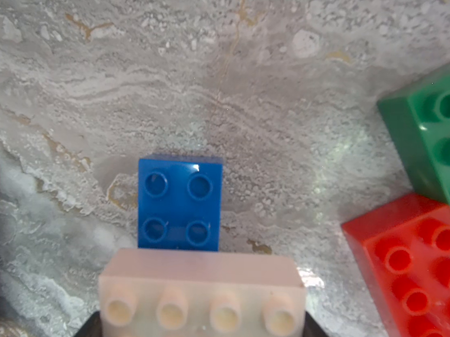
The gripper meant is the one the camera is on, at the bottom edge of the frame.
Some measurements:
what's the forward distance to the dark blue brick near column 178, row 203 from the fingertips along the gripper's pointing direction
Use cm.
Looks like 2.4 cm.
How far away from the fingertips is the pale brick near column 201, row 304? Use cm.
Close to 1.8 cm.
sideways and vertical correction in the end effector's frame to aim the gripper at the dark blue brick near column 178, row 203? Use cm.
It's 0.8 cm to the left and 3.2 cm up in the gripper's frame.
